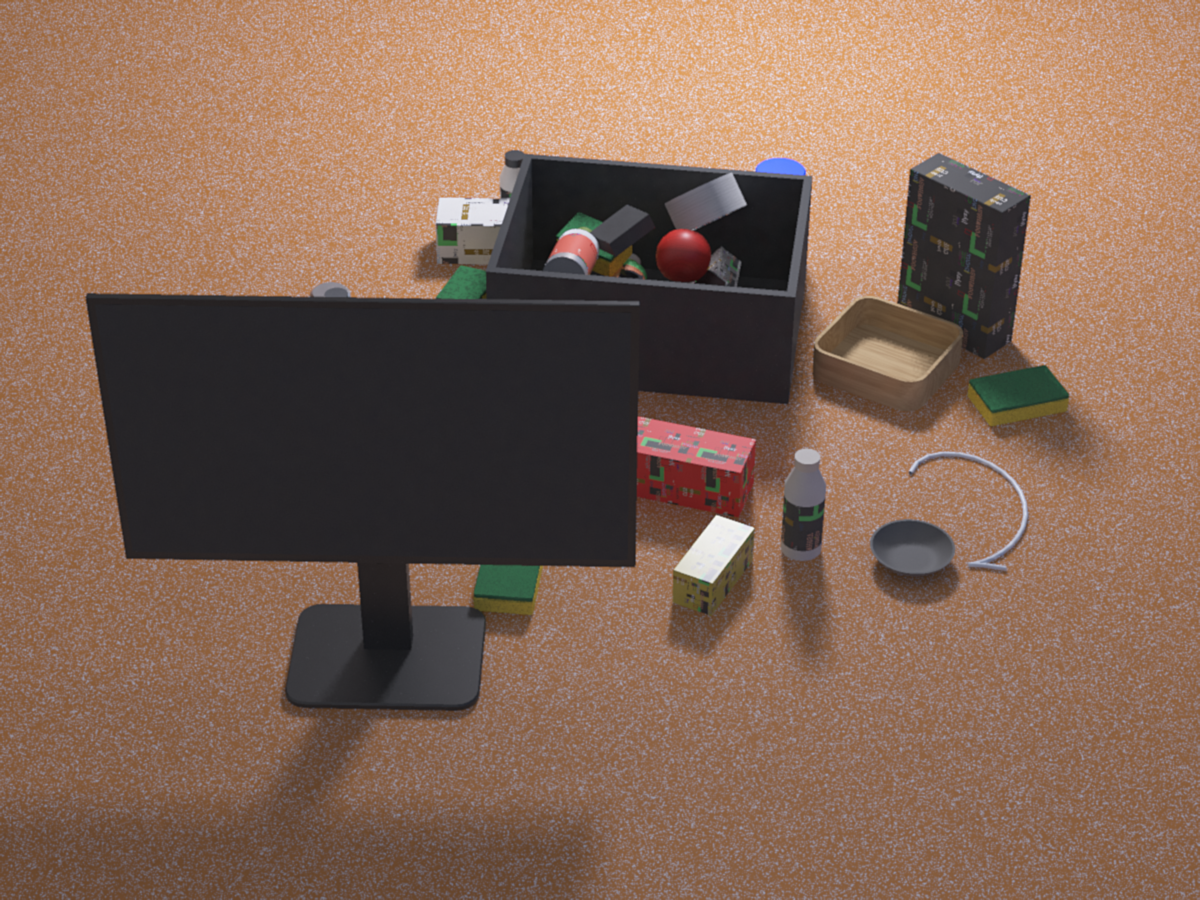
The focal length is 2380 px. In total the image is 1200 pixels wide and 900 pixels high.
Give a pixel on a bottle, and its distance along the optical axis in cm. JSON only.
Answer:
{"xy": [803, 508], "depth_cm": 282.9}

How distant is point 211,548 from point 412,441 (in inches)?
10.90

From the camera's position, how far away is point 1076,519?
2.94 m

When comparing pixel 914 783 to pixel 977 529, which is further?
pixel 977 529

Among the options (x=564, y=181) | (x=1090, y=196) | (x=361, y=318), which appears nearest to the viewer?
(x=361, y=318)

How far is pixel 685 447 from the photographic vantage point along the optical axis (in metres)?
2.94

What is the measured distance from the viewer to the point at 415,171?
3595 millimetres

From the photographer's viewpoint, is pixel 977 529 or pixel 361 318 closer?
pixel 361 318

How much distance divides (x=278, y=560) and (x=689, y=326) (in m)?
0.70

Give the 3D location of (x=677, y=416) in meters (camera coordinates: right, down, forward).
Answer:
(0.101, -0.044, 3.108)

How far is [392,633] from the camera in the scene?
107.13 inches

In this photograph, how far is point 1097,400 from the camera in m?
3.14

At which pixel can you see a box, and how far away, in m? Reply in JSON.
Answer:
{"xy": [622, 230], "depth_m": 3.184}

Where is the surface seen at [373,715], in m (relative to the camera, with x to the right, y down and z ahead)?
(-0.254, 0.297, 2.665)

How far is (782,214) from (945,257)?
0.25 m

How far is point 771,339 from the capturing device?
3071 mm

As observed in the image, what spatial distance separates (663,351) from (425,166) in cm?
67.9

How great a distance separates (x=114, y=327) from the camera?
245.7 cm

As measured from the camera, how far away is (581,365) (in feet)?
8.11
